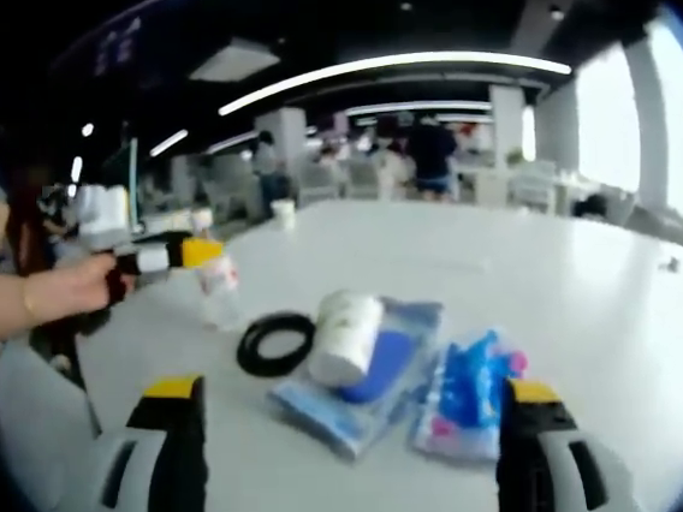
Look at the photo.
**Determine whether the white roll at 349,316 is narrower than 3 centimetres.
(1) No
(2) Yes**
1

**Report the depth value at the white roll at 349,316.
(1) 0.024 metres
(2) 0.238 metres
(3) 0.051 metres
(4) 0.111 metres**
2

